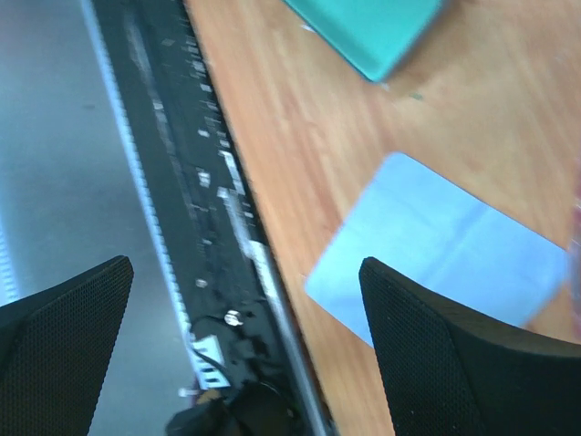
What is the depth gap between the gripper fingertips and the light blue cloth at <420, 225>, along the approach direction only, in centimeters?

9.5 centimeters

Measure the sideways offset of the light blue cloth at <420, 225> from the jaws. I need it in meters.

Right 0.121 meters

